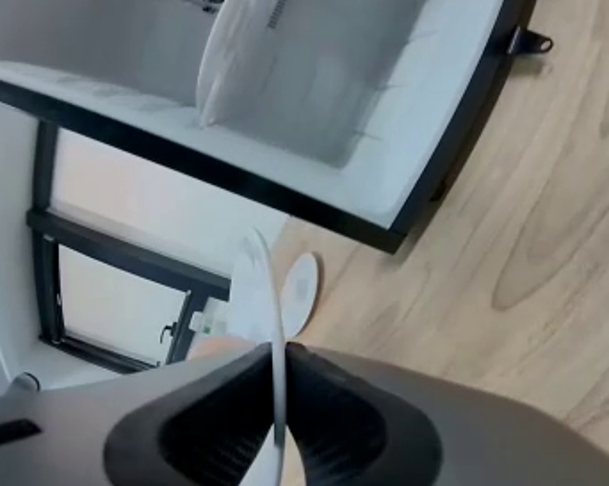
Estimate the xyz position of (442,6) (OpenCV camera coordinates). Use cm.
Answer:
(15.2, -24.4, 20.6)

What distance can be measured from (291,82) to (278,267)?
430 mm

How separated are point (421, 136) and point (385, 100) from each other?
100mm

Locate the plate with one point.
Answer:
(275, 337)

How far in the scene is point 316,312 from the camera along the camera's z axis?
40.2cm

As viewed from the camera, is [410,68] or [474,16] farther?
[410,68]

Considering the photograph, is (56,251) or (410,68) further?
(56,251)

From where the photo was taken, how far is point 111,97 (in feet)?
0.542

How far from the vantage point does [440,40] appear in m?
0.202

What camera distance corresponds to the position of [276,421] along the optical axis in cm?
10.3

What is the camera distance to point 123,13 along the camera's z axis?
24.5cm

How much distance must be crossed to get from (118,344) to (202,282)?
819 millimetres

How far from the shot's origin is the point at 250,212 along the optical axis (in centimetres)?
108.6

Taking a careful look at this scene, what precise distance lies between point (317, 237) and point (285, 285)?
117mm

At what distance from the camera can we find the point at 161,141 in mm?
166

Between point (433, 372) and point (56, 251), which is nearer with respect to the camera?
point (433, 372)

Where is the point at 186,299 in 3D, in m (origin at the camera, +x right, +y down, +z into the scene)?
(-0.563, 0.283, 1.222)

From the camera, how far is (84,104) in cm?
14.3
